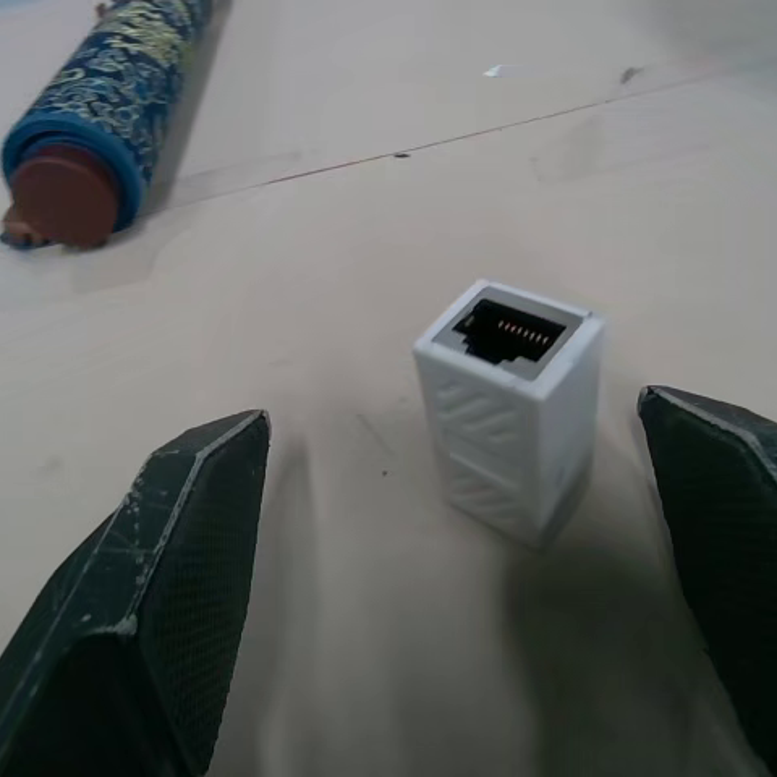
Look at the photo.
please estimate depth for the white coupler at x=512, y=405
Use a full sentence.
The camera sees the white coupler at x=512, y=405 at a depth of 8.1 centimeters.
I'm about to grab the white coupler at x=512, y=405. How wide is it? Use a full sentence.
Edge to edge, the white coupler at x=512, y=405 spans 2.7 centimeters.
